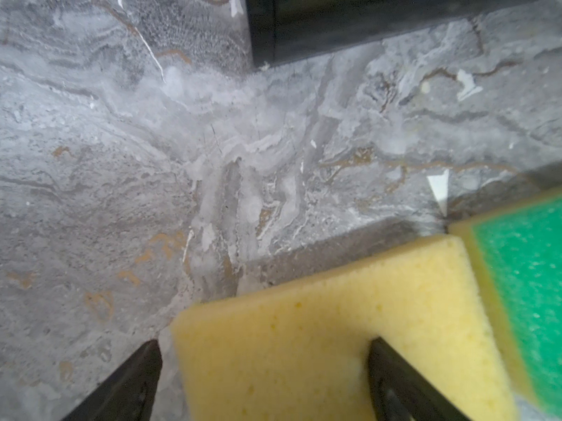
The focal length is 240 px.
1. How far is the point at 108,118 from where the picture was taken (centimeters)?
It's about 11.2 cm away.
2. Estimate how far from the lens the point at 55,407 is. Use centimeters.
It's 10.1 cm away.
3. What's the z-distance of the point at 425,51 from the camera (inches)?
Roughly 4.7 in from the viewpoint.
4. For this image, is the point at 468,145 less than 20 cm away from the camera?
Yep
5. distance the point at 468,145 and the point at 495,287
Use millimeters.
My estimate is 59 mm.
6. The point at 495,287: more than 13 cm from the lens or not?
Nope
